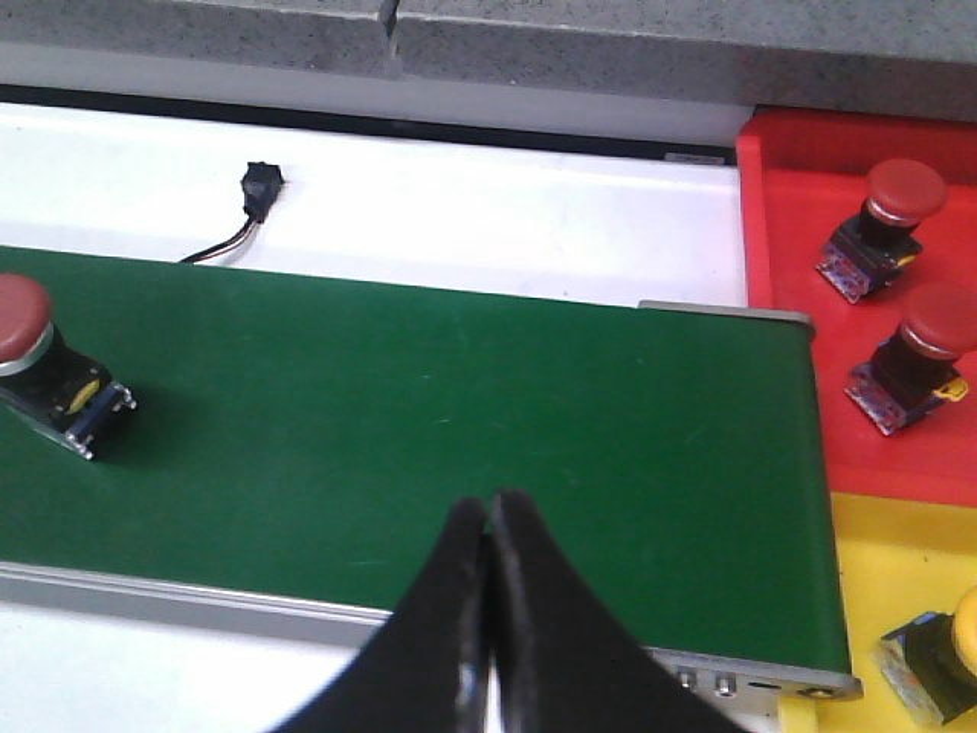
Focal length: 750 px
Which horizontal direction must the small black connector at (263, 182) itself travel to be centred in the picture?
right
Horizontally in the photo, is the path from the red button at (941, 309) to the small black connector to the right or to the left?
left
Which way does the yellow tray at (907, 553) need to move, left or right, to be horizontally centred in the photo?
left
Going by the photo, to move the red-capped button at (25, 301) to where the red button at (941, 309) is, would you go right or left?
right
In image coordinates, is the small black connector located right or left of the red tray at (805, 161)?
left
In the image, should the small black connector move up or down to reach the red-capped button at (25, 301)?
down
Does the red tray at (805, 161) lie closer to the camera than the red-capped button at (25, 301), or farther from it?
farther
